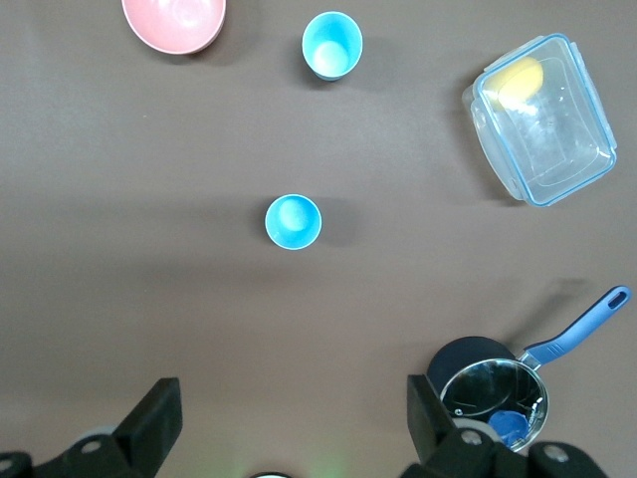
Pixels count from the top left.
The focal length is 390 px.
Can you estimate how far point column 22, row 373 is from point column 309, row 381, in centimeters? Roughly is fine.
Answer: Approximately 50 cm.
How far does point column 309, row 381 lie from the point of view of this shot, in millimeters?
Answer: Roughly 671 mm.
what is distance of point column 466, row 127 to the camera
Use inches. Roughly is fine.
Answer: The camera is 23 in from point column 466, row 127.
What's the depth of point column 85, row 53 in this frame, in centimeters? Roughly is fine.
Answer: Looks like 56 cm.
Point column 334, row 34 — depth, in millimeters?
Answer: 530 mm or so.
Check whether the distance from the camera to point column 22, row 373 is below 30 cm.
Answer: nope
